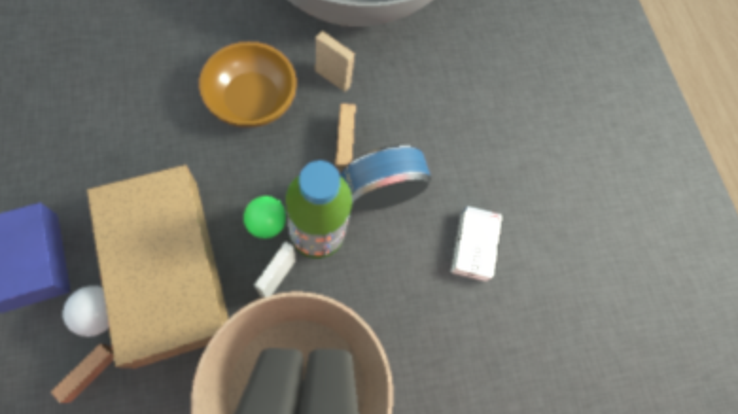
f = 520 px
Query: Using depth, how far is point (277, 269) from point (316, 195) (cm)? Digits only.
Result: 10.1
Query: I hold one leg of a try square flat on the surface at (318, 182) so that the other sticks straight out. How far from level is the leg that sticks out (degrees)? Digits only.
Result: 90
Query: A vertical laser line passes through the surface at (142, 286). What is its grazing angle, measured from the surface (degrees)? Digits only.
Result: 90
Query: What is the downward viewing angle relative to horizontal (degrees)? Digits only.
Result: 71
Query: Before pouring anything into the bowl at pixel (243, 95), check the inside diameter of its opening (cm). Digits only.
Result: 9.1
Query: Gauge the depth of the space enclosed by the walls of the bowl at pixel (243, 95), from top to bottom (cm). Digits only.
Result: 2.7
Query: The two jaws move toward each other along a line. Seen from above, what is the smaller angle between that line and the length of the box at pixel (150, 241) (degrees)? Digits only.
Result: 71
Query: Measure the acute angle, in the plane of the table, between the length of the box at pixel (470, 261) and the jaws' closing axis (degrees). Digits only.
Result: 78
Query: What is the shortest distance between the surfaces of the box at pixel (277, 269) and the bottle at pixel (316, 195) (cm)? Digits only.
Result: 0.9
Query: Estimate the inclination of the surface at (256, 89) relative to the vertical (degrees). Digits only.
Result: 90
